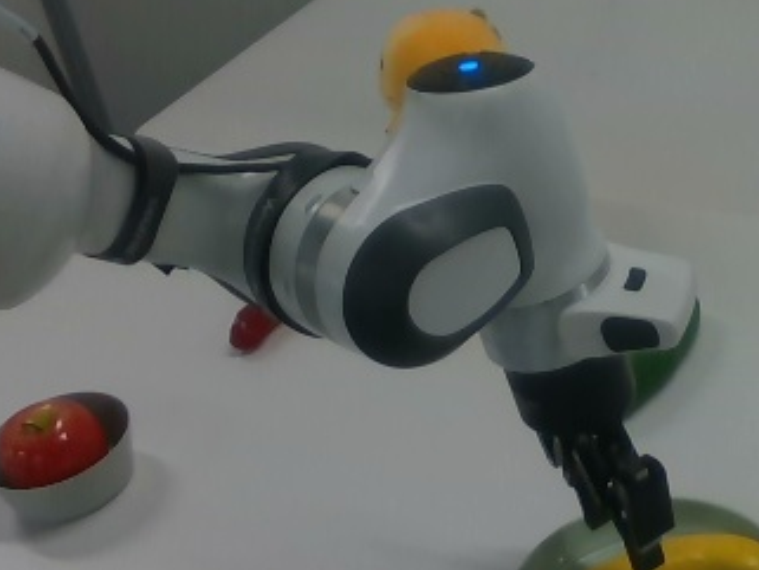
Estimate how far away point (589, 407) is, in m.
0.839
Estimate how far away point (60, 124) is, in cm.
58.8
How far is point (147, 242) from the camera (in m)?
0.739
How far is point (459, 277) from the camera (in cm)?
72.3
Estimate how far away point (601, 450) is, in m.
0.854
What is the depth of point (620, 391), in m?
0.849
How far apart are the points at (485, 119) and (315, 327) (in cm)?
14.0
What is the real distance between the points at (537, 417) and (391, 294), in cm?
17.6
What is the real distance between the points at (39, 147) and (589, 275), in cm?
32.2
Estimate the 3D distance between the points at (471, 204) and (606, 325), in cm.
11.8
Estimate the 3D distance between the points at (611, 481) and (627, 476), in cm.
3.0
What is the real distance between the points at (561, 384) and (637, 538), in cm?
11.3
